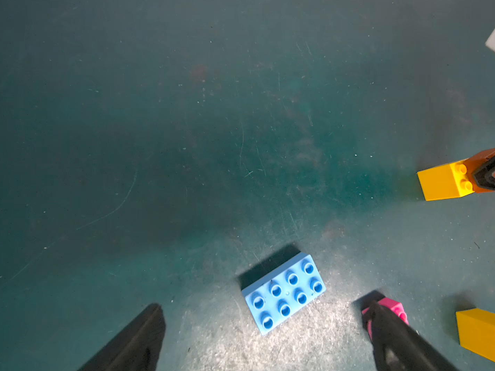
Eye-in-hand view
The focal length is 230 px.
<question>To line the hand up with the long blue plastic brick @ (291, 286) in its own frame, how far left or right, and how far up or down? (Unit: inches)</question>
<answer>0.8 in to the right; 2.4 in down.</answer>
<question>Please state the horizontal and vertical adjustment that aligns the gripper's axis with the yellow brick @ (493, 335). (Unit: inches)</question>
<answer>8.2 in to the right; 4.8 in down.</answer>
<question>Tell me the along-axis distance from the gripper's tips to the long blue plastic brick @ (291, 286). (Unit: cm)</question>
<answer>Roughly 7.0 cm.</answer>
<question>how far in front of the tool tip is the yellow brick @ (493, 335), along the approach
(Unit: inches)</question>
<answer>Roughly 2.8 in.</answer>
